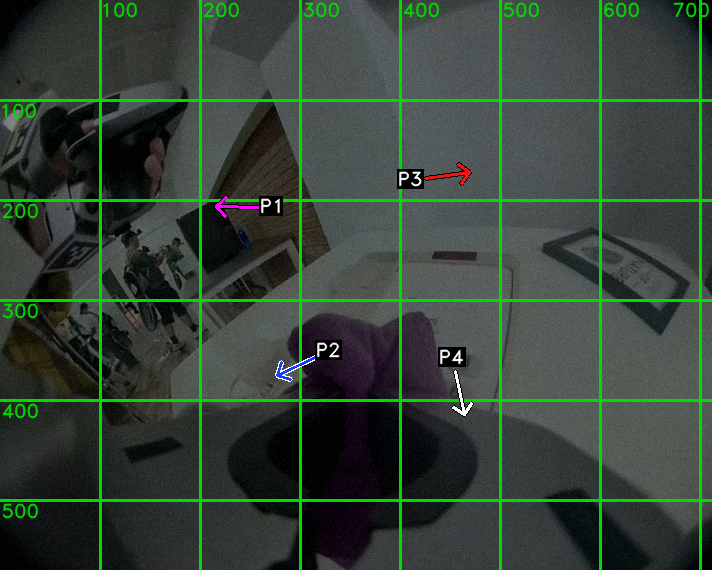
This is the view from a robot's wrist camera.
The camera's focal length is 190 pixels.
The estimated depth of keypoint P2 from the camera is 16.4 cm.
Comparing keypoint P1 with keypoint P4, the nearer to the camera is keypoint P4.
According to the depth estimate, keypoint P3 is 32.6 cm from the camera.
